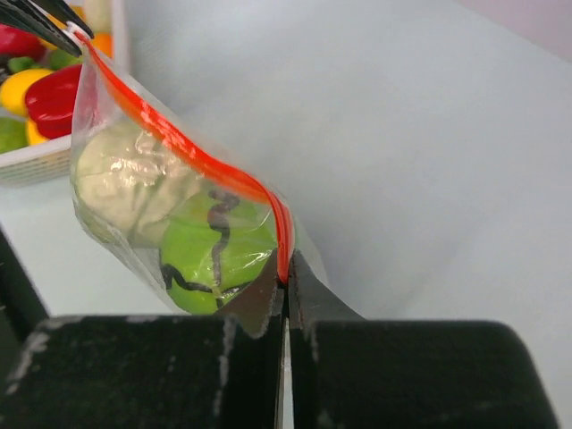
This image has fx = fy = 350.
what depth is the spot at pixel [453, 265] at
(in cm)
The spot at pixel [453, 265] has a depth from the camera of 39.0 cm.
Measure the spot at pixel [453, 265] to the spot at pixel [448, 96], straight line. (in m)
The Euclidean distance from the spot at pixel [453, 265] to the spot at pixel [448, 96] measures 0.228 m.
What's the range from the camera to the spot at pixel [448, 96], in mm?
In camera coordinates, the spot at pixel [448, 96] has a depth of 467 mm.
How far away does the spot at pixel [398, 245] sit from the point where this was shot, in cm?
From the lens, the spot at pixel [398, 245] is about 40.5 cm away.
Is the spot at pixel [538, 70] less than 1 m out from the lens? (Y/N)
Y.
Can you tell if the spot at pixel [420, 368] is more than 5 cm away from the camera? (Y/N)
N.
